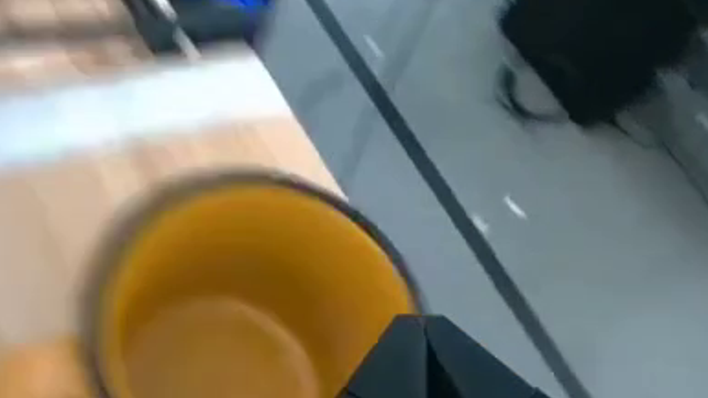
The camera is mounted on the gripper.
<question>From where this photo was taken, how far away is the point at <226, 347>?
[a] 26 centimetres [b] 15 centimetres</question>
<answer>a</answer>
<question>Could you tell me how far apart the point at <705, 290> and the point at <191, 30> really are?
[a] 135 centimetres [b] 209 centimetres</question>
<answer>b</answer>
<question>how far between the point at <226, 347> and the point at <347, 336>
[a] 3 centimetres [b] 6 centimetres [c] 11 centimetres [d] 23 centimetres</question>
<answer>b</answer>
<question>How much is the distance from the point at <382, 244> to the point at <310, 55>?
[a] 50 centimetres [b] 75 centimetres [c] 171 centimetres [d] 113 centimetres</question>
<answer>c</answer>
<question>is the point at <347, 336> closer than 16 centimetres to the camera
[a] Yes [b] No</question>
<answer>b</answer>
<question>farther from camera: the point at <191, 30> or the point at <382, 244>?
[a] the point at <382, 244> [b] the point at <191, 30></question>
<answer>b</answer>
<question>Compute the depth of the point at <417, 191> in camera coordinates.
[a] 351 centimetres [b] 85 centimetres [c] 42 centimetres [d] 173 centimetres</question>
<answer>d</answer>
